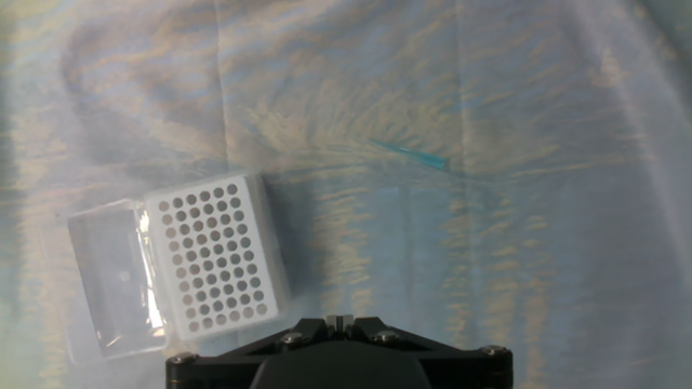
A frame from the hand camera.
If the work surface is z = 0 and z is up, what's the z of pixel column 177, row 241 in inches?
2 inches
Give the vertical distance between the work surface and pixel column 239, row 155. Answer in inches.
0 inches
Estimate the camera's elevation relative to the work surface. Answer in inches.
17 inches
